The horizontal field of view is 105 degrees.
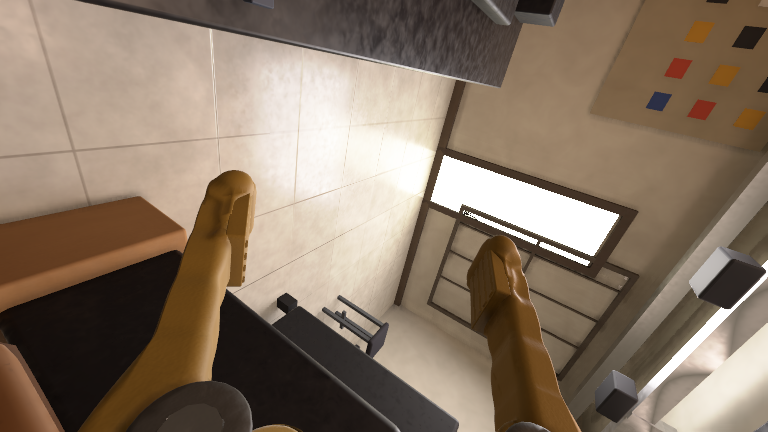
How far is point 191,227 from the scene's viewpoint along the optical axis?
1607 millimetres

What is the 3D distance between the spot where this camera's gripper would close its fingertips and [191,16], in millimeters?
614

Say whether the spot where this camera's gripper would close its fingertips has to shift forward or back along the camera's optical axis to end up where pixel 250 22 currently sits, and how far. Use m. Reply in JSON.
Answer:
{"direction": "forward", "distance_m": 0.465}

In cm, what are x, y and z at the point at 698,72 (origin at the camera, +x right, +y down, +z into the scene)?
(292.7, -133.5, 275.0)

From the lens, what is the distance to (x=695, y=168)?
298.6cm

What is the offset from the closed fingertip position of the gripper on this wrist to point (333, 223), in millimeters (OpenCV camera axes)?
(-470, 64, 2646)

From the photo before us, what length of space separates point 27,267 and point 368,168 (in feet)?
7.60

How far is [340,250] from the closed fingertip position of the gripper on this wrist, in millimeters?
3021

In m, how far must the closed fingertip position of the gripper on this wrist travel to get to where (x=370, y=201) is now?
3.10

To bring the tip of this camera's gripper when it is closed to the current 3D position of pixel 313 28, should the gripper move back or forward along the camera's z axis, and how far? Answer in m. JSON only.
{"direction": "forward", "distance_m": 0.594}

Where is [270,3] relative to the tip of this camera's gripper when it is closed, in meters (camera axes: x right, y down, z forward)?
(-0.209, -0.408, 0.422)

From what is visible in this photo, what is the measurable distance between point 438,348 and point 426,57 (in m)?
4.76

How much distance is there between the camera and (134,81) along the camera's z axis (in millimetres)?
1164

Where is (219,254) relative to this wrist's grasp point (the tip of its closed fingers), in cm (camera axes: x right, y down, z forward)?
(-4.1, 0.4, -5.2)

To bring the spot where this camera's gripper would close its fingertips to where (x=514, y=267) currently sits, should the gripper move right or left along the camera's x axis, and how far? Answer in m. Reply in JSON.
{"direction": "right", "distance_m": 0.060}

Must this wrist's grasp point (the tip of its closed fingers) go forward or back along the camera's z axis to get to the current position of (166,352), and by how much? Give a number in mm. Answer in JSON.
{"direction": "back", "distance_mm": 79}

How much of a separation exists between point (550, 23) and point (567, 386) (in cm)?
479.8

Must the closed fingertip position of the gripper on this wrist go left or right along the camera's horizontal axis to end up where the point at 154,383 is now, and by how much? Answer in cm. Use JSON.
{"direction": "left", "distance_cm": 3.5}

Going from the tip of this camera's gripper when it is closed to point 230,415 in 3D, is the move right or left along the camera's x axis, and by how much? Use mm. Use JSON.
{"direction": "left", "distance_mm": 20}

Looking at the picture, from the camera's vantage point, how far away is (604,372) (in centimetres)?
365.4
